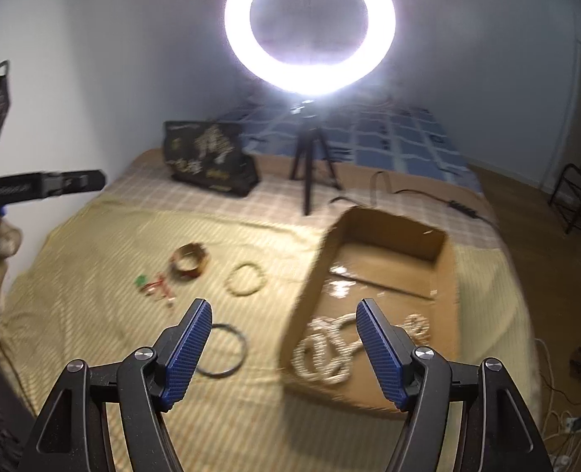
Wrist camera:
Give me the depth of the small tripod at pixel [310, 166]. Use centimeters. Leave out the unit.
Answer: 45
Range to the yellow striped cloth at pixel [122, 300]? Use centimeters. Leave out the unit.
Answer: 32
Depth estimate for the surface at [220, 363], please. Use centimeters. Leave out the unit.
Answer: 26
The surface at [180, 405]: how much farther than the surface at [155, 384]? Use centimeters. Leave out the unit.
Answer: 16
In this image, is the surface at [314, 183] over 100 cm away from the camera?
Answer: No
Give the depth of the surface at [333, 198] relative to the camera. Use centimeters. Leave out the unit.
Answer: 50
